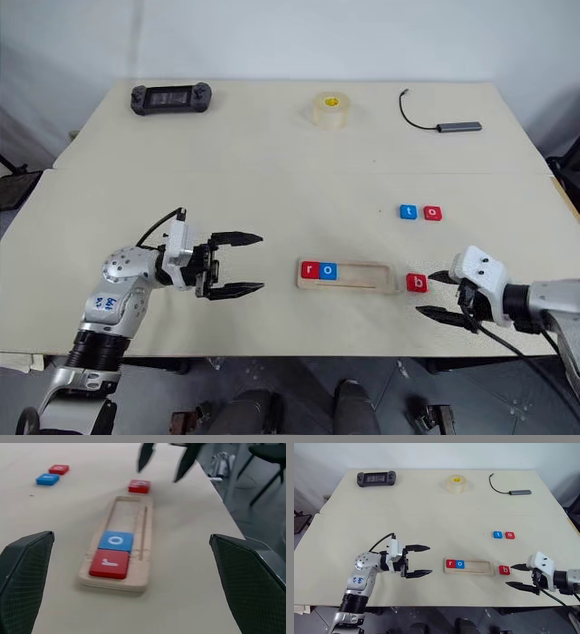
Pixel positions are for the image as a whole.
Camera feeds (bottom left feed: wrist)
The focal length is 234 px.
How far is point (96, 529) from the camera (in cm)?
29.4
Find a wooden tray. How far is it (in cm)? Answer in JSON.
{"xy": [124, 514], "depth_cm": 30.3}
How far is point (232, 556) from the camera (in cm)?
8.5
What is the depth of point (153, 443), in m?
0.35
